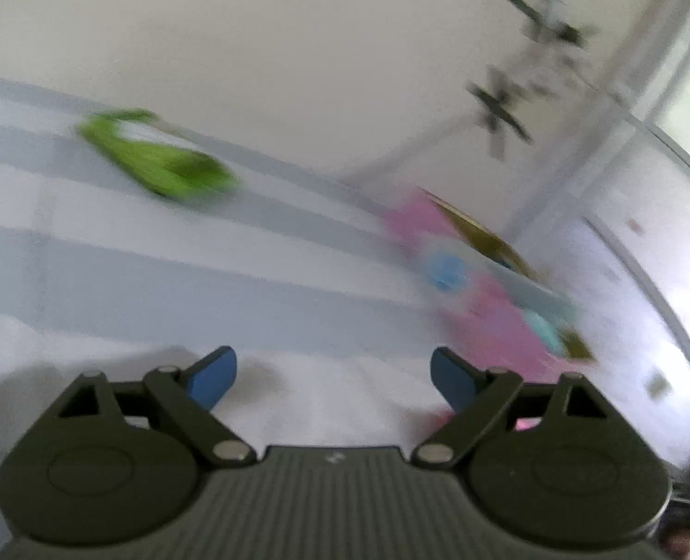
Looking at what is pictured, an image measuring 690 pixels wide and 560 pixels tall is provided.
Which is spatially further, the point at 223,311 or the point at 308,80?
the point at 308,80

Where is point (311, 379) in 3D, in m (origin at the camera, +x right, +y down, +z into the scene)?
(-0.019, 0.056, 0.190)

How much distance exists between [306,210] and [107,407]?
0.976ft

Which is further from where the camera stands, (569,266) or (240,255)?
(569,266)

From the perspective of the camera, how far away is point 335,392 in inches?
7.63

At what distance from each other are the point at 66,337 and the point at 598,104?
98.2 cm

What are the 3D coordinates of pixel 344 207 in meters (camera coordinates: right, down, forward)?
(0.000, -0.089, 0.417)

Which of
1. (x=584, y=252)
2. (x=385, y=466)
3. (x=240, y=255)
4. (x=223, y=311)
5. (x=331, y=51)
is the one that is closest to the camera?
(x=385, y=466)

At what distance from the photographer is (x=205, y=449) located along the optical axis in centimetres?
6.2

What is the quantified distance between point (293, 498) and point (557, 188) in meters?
0.86

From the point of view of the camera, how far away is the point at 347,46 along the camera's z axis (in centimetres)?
34.8

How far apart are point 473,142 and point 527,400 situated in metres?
0.58

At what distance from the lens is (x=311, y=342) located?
212mm

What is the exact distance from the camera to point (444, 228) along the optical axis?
1.342 ft

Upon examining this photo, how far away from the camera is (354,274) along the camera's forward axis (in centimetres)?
30.9

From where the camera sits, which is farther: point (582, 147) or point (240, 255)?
point (582, 147)

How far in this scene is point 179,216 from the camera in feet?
0.71

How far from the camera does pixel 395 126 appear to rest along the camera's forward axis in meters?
0.47

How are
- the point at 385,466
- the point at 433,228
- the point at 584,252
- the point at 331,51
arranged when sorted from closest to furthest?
the point at 385,466 < the point at 331,51 < the point at 433,228 < the point at 584,252

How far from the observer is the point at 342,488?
0.05 m

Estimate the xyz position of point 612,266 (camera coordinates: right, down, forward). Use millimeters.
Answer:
(576, -27, 577)

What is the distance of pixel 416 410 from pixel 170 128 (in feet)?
1.18

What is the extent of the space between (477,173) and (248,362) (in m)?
0.61
